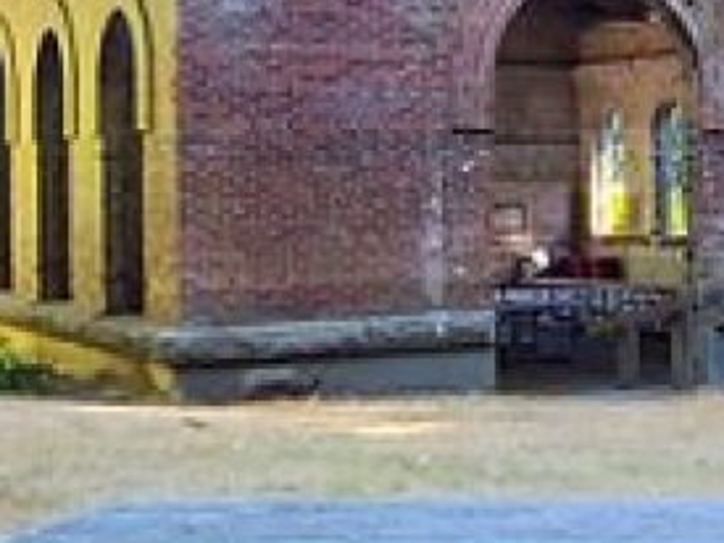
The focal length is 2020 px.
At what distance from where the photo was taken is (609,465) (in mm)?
10907

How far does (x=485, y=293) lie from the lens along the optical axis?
52.5 feet

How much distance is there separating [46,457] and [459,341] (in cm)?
512

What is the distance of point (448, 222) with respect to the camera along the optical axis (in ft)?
52.0

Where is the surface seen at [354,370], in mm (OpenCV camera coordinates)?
(-29, 736, 15601)

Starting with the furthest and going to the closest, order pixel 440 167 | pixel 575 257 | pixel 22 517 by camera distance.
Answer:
pixel 575 257 → pixel 440 167 → pixel 22 517

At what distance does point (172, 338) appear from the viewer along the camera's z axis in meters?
15.1

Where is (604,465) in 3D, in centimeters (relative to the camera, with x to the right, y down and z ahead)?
(128, 104, 1091)

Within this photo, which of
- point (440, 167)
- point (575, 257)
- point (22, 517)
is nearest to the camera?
point (22, 517)

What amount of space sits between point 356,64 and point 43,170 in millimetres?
5143

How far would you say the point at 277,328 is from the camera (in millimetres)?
15355

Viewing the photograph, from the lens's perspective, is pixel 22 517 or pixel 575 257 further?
pixel 575 257

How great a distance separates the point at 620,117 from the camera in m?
28.4

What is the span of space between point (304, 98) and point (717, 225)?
3.54m

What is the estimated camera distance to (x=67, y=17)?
18.0 meters

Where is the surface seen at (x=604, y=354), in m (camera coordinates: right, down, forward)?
(2.22, 0.78, 18.92)

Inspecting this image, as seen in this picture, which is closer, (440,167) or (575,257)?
(440,167)

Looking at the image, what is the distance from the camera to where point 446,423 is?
43.4 ft

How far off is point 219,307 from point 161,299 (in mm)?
550

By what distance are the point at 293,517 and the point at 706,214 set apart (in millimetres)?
12417

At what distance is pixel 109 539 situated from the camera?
413 centimetres

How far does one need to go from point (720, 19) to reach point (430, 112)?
8.73 feet
